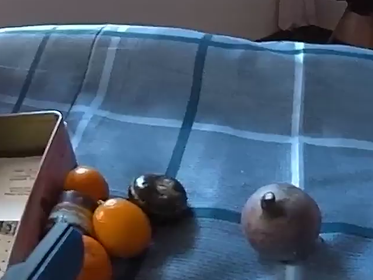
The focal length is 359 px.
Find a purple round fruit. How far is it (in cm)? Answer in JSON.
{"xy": [280, 230], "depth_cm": 20.4}
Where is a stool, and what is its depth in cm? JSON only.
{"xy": [366, 1], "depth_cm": 176.7}
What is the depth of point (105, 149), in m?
0.314
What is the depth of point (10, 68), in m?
0.387
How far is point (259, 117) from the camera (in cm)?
34.7
